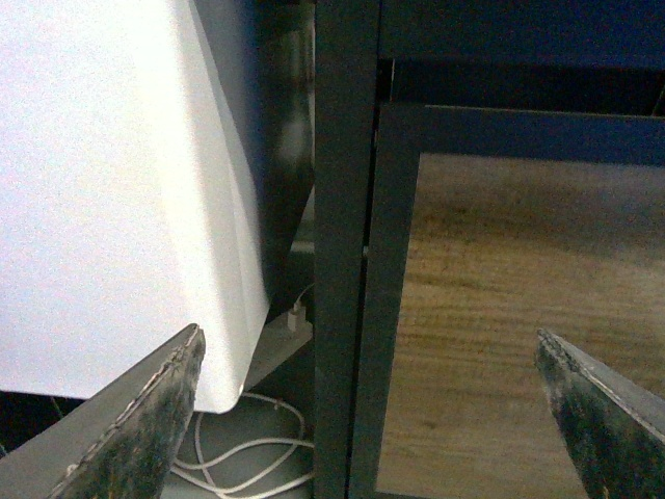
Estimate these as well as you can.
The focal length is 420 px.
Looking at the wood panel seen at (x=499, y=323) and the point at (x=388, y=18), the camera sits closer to the point at (x=388, y=18).
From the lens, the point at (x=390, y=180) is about 10.3 inches away.
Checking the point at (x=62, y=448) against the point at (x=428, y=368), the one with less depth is the point at (x=62, y=448).
